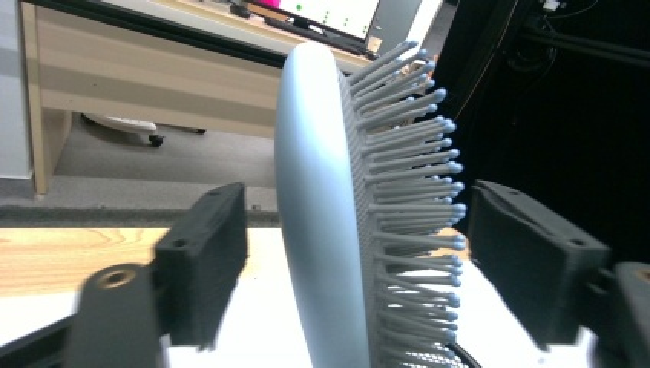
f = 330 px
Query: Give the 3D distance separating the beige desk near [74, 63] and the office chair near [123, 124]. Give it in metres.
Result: 0.625 m
